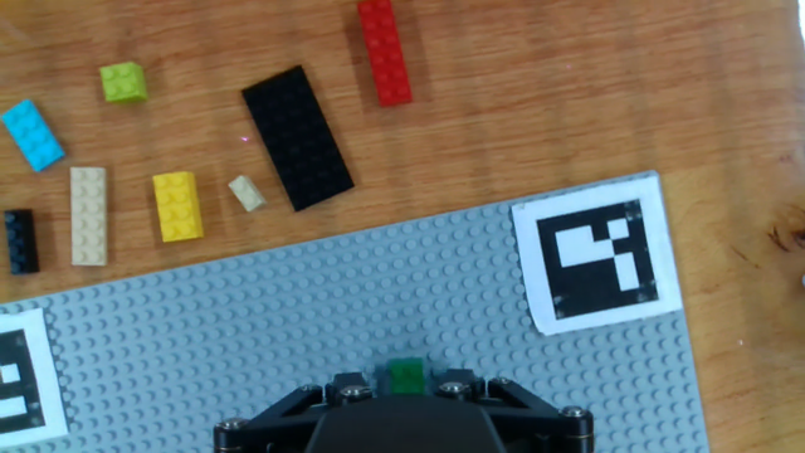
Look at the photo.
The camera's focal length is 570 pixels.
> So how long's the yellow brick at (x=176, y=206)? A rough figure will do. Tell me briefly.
Around 32 millimeters, longest side.
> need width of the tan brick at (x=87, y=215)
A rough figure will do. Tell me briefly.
Around 17 millimeters across.
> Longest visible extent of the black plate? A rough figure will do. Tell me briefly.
Around 64 millimeters long.
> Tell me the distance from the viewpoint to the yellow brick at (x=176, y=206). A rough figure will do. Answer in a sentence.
The yellow brick at (x=176, y=206) sits about 272 millimeters away.
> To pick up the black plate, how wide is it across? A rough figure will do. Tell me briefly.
About 31 millimeters across.
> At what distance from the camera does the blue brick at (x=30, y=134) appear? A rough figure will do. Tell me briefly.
Approximately 279 millimeters.
